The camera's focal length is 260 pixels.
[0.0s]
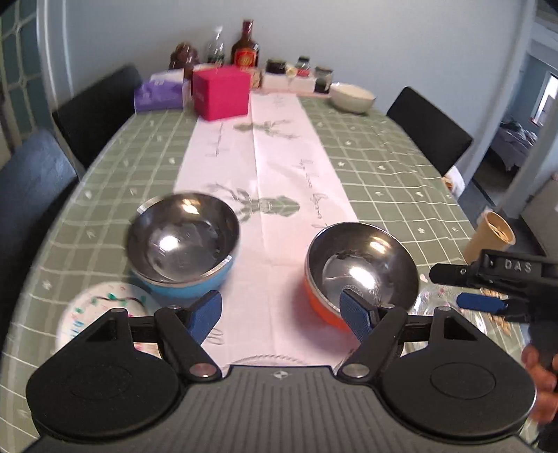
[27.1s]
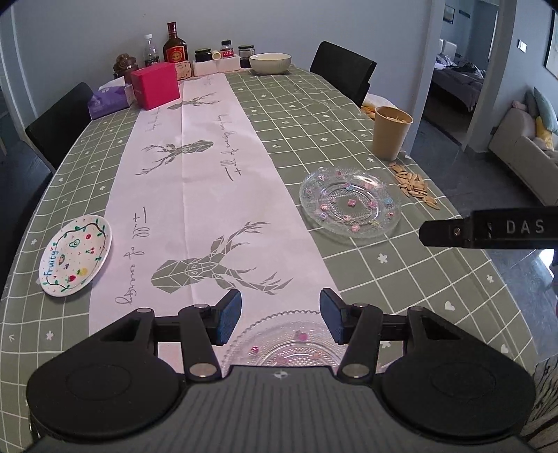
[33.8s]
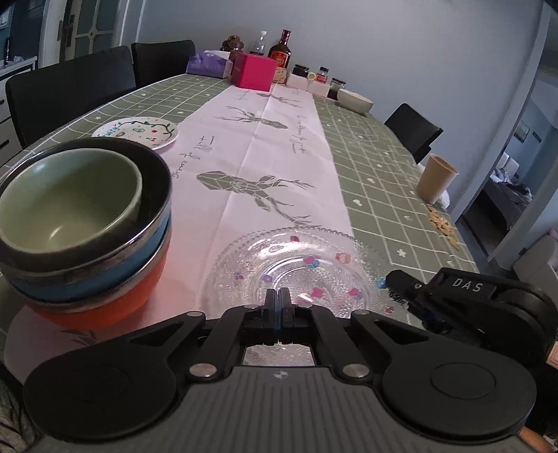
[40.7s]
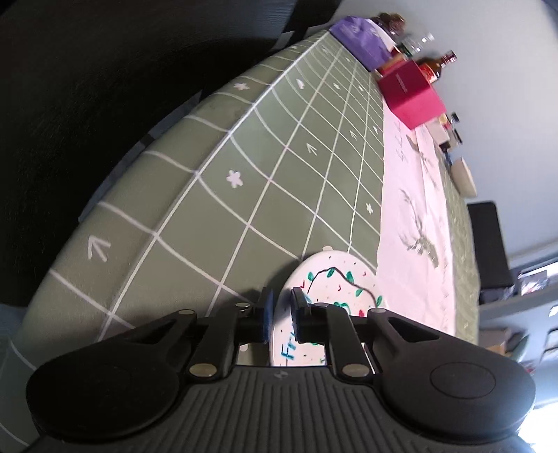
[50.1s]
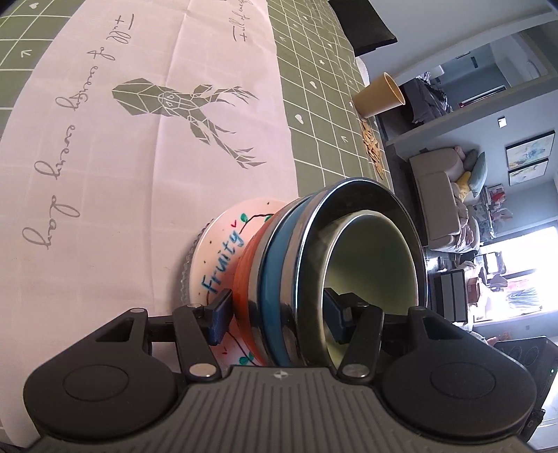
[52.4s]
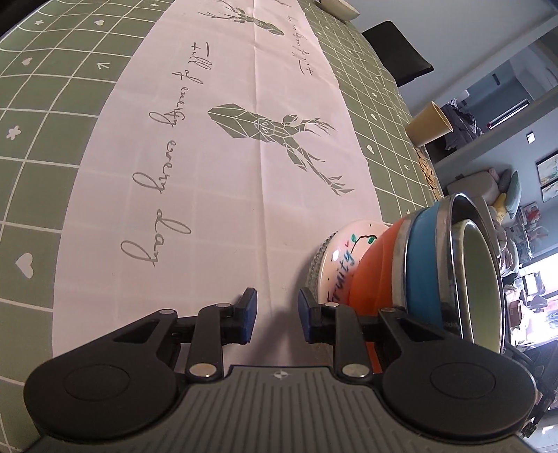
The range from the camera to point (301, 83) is 31 cm.
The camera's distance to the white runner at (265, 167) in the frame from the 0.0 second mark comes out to 48 cm.
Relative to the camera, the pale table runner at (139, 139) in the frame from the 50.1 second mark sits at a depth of 18 cm.
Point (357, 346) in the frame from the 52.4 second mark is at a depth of 7 cm.
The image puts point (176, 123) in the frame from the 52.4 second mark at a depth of 19 cm.
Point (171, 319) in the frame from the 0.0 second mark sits 9 cm from the camera.
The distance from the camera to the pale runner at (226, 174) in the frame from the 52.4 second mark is 20 cm.
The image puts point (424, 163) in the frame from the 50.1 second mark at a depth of 231 cm.
